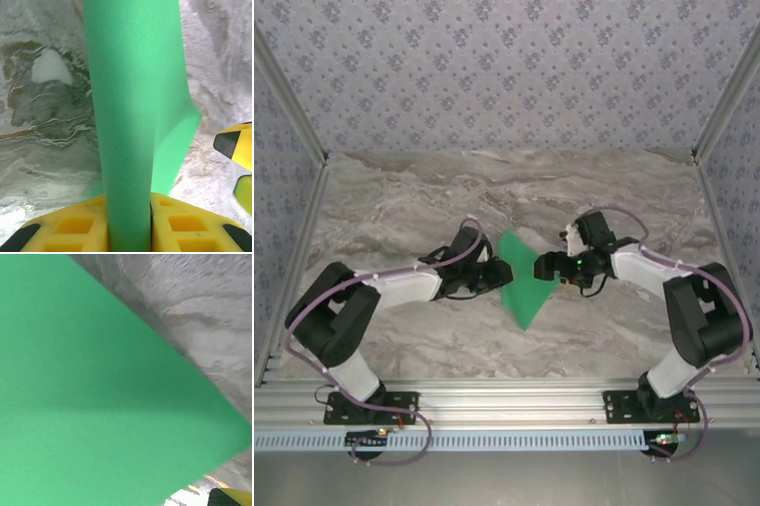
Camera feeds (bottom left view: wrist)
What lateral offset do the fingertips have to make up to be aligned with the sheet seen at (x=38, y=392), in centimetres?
left 2.3 cm

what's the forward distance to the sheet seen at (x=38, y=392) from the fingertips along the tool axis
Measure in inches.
1.6 in

